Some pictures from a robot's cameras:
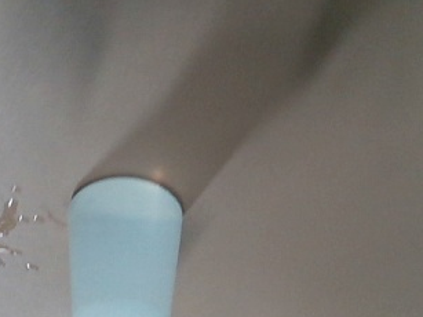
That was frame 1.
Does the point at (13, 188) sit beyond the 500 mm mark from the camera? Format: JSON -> {"result": false}
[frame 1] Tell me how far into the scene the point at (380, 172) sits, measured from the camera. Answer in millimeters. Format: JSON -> {"result_mm": 318}
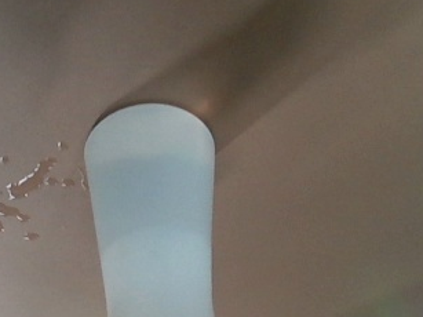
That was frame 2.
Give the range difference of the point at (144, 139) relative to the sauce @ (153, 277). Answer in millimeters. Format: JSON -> {"result_mm": 36}
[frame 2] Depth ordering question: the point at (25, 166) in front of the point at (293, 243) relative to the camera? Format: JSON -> {"result": true}
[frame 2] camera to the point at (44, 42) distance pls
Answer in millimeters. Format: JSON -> {"result_mm": 235}
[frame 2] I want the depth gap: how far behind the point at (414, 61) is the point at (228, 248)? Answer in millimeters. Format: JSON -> {"result_mm": 120}
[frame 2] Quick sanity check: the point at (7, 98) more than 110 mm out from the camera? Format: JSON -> {"result": true}
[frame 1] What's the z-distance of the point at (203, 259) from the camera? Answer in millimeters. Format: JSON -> {"result_mm": 383}
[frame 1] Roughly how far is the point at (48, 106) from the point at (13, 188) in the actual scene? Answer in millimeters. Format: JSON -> {"result_mm": 74}
